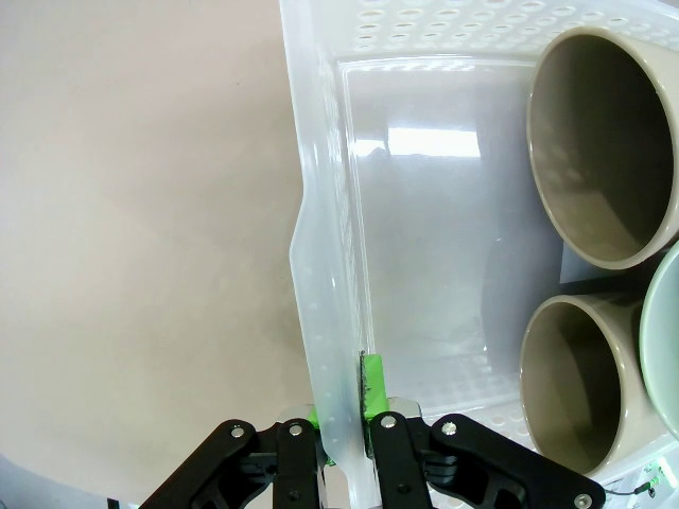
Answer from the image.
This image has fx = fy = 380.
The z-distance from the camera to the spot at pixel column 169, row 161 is 7.0 inches.
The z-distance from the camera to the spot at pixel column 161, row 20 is 6.1 inches.
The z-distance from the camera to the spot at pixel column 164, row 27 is 6.1 inches.
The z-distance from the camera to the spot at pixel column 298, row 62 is 3.6 inches.
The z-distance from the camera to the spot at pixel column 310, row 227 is 3.9 inches.
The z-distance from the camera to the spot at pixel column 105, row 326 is 8.3 inches.
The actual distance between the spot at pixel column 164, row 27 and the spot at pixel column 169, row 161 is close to 2.8 inches.
